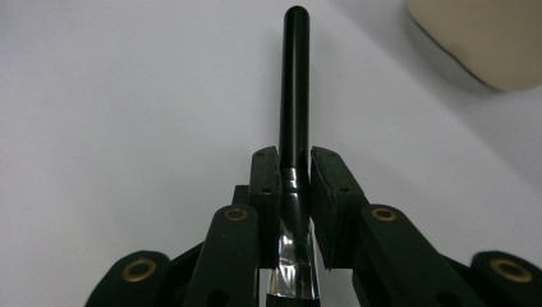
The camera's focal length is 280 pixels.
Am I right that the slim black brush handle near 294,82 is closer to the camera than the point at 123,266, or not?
No.
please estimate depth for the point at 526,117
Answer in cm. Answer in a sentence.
The point at 526,117 is at a depth of 13.0 centimeters.
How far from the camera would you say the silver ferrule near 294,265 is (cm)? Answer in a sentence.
The depth of the silver ferrule near 294,265 is 8.0 centimeters.
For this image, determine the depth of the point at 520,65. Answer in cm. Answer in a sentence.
From where the picture was taken, the point at 520,65 is about 11.0 centimeters away.
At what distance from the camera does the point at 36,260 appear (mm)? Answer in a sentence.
The camera is separated from the point at 36,260 by 119 millimeters.
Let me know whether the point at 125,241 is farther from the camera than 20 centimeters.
No.
